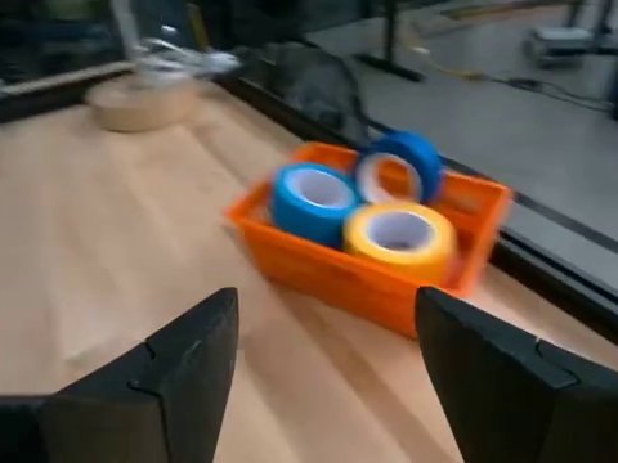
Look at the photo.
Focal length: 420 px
Compute the depth of pixel (571, 243) in camera coordinates. Answer in feet. Digits only.
5

Find the real distance, not the image one, between pixel (489, 127) and pixel (426, 272). Answer in feet. Digits only.
8

Of pixel (489, 127) and pixel (571, 40), which is a longer way from the camera?
pixel (571, 40)

If you stretched a string from pixel (174, 428) straight to pixel (571, 40), how long would it be in feet? Digits only.
12

Pick the nearer of pixel (174, 428) and pixel (426, 272).
pixel (174, 428)

